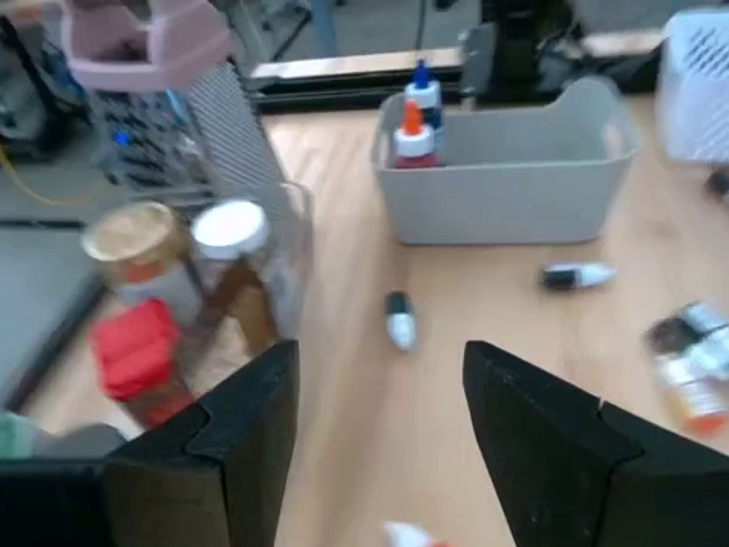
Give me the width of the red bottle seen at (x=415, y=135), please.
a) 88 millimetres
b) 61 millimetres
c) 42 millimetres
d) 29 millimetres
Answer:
d
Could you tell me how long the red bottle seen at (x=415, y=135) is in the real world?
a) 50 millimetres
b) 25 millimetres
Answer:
a
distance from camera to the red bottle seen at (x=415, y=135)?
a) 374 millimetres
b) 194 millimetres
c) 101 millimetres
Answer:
a
